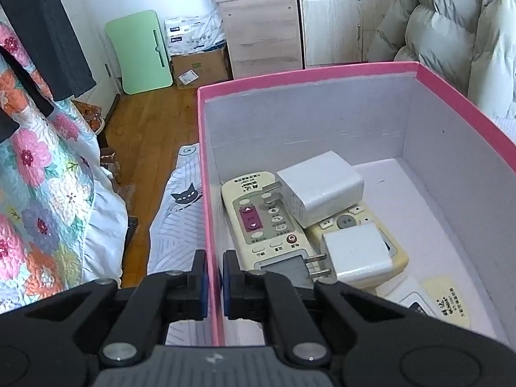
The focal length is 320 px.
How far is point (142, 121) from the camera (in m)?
1.935
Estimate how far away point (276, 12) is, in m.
1.633
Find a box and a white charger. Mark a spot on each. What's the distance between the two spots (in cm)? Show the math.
Box: at (469, 208), depth: about 19.3 cm
White charger: at (322, 185), depth: about 22.8 cm
Offset in the image plane: about 12.1 cm
Depth offset = 22.8 - 19.3 = 3.5 cm
Straight-line distance = sqrt(offset in the image plane^2 + depth offset^2) = sqrt(12.1^2 + 3.5^2) = 12.6 cm
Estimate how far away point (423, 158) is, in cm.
25.4
